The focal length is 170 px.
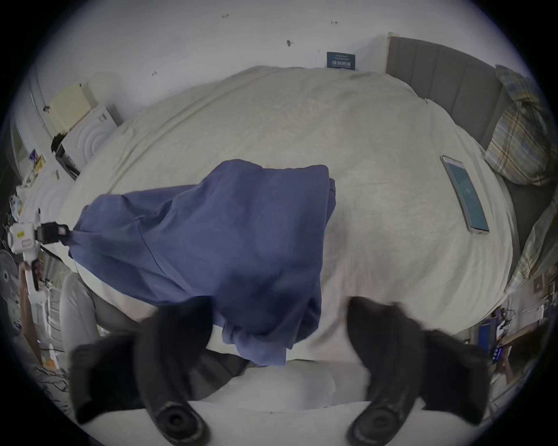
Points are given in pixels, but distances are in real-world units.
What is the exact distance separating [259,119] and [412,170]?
11.98 inches

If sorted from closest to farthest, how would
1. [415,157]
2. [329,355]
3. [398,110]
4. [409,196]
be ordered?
[329,355] < [409,196] < [415,157] < [398,110]

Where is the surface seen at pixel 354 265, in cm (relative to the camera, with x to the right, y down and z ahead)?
(7.6, 4.2, 15.1)

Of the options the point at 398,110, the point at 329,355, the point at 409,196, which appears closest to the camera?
the point at 329,355

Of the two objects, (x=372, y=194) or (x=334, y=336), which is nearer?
(x=334, y=336)

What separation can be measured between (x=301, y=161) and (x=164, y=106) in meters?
0.92

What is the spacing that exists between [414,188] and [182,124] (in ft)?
1.84

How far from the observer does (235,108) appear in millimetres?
358

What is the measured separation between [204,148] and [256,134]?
0.349 feet

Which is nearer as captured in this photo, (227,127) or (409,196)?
(409,196)

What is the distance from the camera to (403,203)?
0.17m

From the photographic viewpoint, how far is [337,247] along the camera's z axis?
16.2cm

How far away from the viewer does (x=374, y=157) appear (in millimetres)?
214

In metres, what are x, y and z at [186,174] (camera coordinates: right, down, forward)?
(-0.164, -0.087, 0.254)

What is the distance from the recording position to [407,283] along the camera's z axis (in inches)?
5.21

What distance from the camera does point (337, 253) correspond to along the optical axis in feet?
0.52

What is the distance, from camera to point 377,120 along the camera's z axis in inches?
10.32

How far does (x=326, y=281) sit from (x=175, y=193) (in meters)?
0.24

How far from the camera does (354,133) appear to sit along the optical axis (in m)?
0.24

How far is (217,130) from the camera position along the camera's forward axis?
31.0 cm

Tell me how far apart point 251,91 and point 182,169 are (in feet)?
1.23

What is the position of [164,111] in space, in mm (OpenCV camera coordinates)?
(-513, -503, 511)

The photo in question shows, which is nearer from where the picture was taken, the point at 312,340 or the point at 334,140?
the point at 312,340
